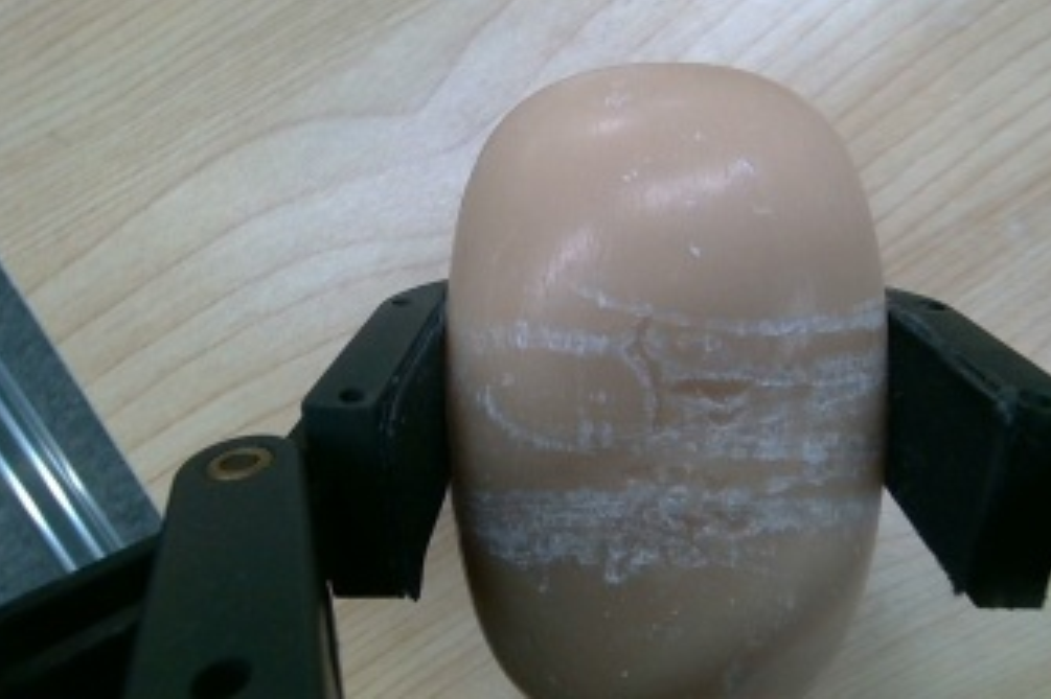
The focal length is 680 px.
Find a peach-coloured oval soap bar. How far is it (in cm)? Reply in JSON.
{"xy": [666, 305], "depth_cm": 6.7}
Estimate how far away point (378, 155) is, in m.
0.137
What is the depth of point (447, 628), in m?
0.147
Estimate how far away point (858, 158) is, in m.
0.134
